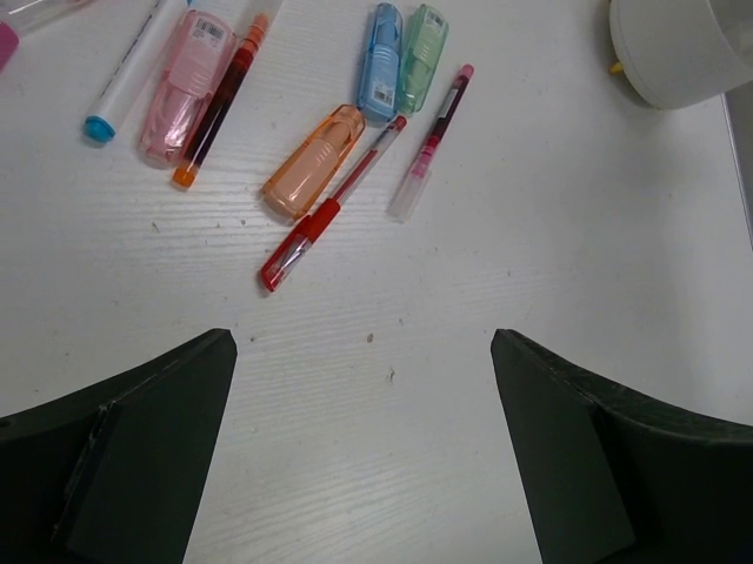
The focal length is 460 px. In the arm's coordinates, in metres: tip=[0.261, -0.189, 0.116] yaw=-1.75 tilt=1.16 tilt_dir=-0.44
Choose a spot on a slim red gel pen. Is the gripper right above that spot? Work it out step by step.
Slim red gel pen: pixel (324, 225)
Spot straight below the gripper: (264, 356)
Error right in the picture ≈ 0.027 m
Error up in the picture ≈ 0.073 m
Picture right, in the arm's axes = (cos(yaw), sin(yaw)) = (cos(-1.75), sin(-1.75)) = (-0.178, -0.984)
Picture up, in the arm's axes = (-sin(yaw), cos(yaw)) = (0.984, -0.178)
Move = error right × picture right + error up × picture up = 0.027 × (-0.178, -0.984) + 0.073 × (0.984, -0.178) = (0.067, -0.040) m
New position = tip + move = (0.261, -0.189) + (0.067, -0.040) = (0.328, -0.229) m
Length of the move = √(0.067² + (-0.040)²) = 0.078 m
Lined up (within 0.02 m)? 0.078 ≥ 0.02, so no
